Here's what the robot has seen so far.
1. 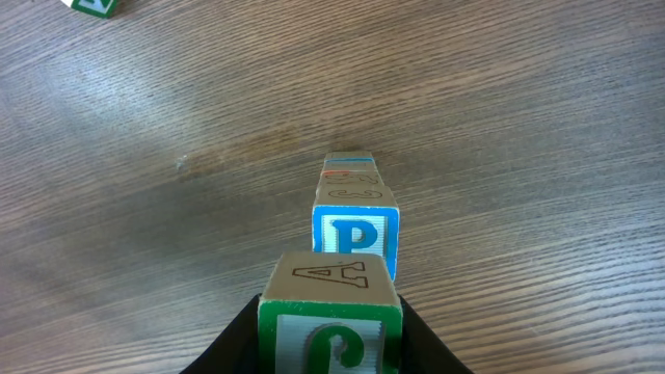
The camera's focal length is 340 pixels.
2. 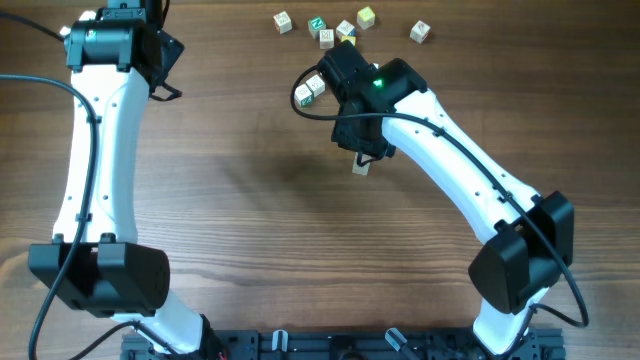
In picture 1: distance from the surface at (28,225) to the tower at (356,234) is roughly 28.2 cm
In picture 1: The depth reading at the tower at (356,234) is 11.6 cm.
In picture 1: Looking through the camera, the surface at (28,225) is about 25.8 cm away.
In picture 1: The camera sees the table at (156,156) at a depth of 23.9 cm.
